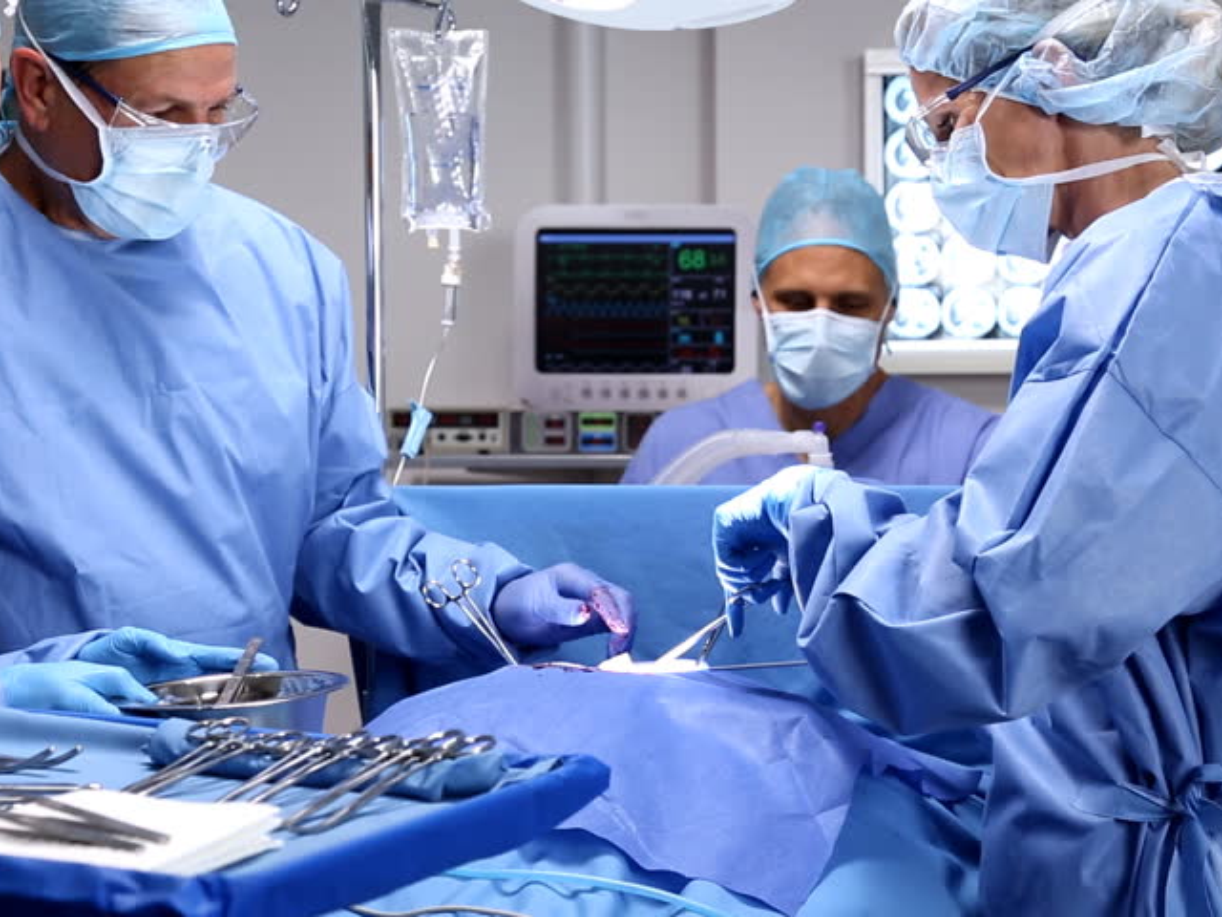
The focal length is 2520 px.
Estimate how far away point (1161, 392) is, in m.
1.85
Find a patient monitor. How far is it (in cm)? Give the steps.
Location: (632, 306)
Edge pixels: (516, 327), (751, 285)
Apparent size = sqrt((751 - 516)^2 + (327 - 285)^2) = 239 px
Real size ≈ 35.9 cm
Depth = focal length * real size / apparent size = 2520 * 35.9 / 239 = 378.5 cm
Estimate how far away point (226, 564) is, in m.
2.35
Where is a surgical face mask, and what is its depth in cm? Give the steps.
Location: (146, 165)
Edge pixels: (16, 142), (210, 174)
Apparent size = sqrt((210 - 16)^2 + (174 - 142)^2) = 197 px
Real size ≈ 18.4 cm
Depth = focal length * real size / apparent size = 2520 * 18.4 / 197 = 235.4 cm
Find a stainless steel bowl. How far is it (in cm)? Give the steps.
Location: (249, 700)
Edge pixels: (123, 707), (346, 684)
Apparent size = sqrt((346 - 123)^2 + (707 - 684)^2) = 224 px
Real size ≈ 18.1 cm
Depth = focal length * real size / apparent size = 2520 * 18.1 / 224 = 203.6 cm
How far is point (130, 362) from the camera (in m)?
2.37
